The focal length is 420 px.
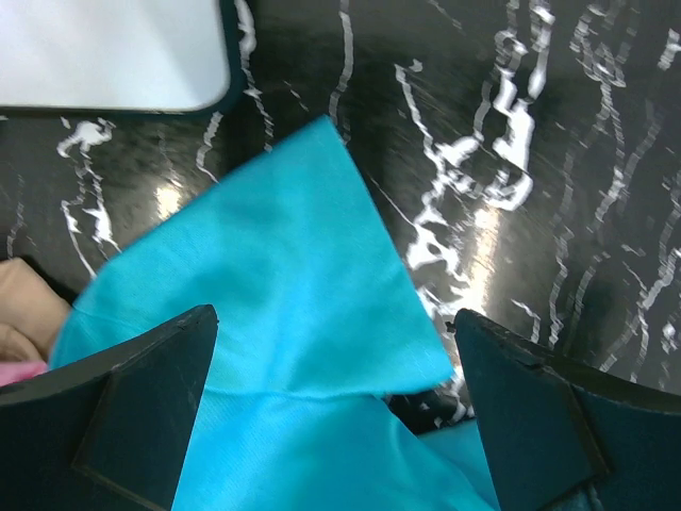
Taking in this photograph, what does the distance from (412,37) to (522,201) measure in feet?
0.320

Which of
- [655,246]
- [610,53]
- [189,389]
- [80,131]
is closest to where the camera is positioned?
[189,389]

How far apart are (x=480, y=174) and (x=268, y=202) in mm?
104

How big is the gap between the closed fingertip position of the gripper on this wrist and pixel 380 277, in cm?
5.9

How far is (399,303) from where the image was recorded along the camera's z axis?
0.675ft

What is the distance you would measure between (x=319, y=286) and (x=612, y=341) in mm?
188

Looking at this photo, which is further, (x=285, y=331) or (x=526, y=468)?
(x=285, y=331)

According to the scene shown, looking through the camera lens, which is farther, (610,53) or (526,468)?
(610,53)

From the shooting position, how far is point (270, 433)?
0.209m

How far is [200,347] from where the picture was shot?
0.432 ft

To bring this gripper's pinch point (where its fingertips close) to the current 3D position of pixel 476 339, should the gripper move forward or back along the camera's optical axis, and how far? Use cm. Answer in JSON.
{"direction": "back", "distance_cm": 2.0}

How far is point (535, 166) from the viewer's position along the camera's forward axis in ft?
0.681

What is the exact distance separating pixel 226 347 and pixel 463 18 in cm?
18.4

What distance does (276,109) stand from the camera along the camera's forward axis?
18.1cm

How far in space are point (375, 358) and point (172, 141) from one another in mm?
138

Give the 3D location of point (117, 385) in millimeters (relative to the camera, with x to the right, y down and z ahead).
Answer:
(-45, 25, 82)

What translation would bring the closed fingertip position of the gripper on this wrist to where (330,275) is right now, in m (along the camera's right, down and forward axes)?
(-0.004, -0.012, 0.051)

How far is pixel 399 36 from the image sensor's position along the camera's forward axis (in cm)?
17.9

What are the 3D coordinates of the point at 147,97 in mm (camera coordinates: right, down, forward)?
(-70, -58, 147)

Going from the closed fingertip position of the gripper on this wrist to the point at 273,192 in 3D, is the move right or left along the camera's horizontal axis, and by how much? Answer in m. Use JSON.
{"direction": "left", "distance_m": 0.028}

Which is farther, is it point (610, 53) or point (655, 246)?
point (655, 246)

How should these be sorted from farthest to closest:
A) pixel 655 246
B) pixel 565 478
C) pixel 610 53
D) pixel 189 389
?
pixel 655 246 → pixel 610 53 → pixel 189 389 → pixel 565 478

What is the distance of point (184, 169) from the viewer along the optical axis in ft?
0.605

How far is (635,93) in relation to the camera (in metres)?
0.202

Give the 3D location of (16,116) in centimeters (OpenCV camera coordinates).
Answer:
(-13.3, -5.8, 16.8)

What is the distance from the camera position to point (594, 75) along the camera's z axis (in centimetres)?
19.6

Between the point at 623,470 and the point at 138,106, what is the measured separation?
0.172 m
